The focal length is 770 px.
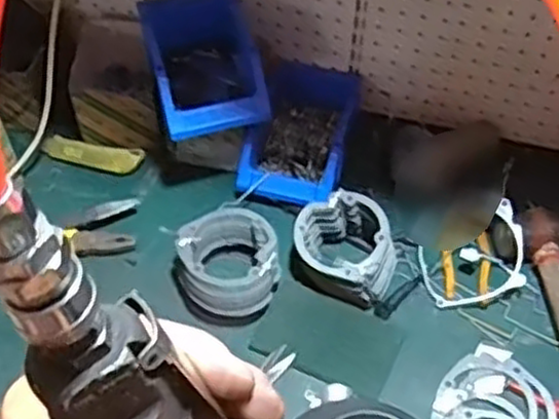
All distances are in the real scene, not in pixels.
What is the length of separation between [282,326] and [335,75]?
0.338 m

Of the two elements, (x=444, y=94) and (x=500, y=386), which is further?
(x=444, y=94)

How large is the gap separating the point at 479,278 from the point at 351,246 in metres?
0.149

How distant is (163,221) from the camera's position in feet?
3.064

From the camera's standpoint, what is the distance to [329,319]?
83.5 centimetres

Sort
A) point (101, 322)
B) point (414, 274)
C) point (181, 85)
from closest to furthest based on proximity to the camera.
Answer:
point (101, 322) < point (414, 274) < point (181, 85)

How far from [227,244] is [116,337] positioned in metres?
0.658

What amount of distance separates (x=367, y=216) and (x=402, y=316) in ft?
0.385

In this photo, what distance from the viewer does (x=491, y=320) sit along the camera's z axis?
0.834 meters

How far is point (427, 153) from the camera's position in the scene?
0.922 m

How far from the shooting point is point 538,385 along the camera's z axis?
0.786 meters

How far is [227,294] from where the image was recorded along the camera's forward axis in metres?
0.787

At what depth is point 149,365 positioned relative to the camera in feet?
0.762

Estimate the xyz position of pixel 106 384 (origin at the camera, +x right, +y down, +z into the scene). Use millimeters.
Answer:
(-50, 51, 225)

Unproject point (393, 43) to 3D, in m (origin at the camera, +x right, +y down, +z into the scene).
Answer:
(0.136, -0.199, 0.921)

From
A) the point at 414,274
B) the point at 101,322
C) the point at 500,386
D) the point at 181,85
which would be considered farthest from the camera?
the point at 181,85

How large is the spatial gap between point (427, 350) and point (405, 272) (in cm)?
10.1

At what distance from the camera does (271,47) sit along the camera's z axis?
0.984 meters

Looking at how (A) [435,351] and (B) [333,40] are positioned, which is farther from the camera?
(B) [333,40]

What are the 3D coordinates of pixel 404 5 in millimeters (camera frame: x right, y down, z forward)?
(141, -231, 868)

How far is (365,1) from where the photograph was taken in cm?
88.8

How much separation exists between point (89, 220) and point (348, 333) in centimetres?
32.8

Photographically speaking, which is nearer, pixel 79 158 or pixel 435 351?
pixel 435 351
